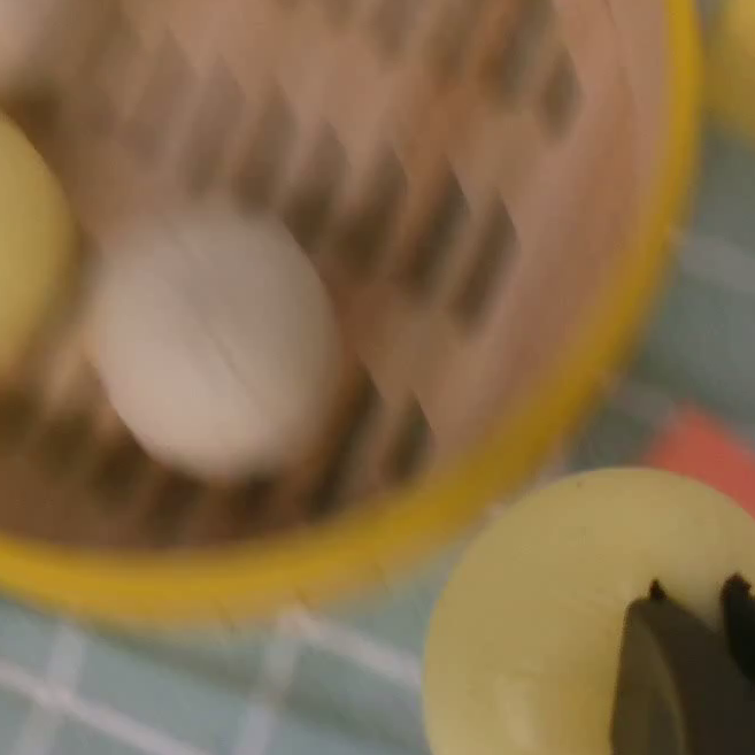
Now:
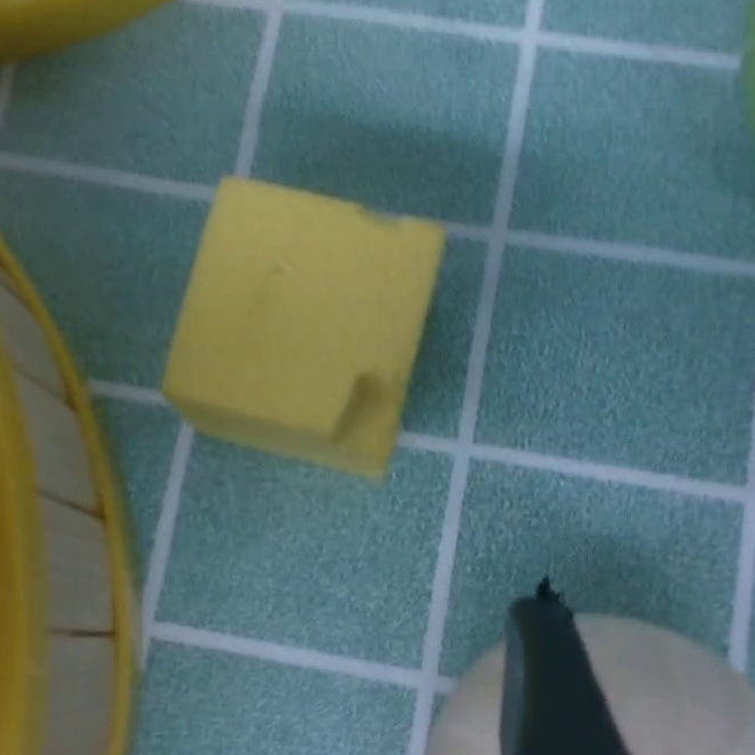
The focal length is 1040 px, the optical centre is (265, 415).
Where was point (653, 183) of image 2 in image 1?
out of view
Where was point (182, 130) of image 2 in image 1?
out of view
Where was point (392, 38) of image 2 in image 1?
out of view
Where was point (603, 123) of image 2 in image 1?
out of view
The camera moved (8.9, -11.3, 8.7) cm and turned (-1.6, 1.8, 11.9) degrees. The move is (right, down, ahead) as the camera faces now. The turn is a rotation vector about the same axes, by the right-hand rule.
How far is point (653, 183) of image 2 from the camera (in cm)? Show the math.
Match in image 1: out of view, so can't triangulate
Estimated depth ~ 19.1 cm
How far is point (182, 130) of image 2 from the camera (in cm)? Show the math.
Match in image 1: out of view, so can't triangulate
Estimated depth ~ 20.3 cm
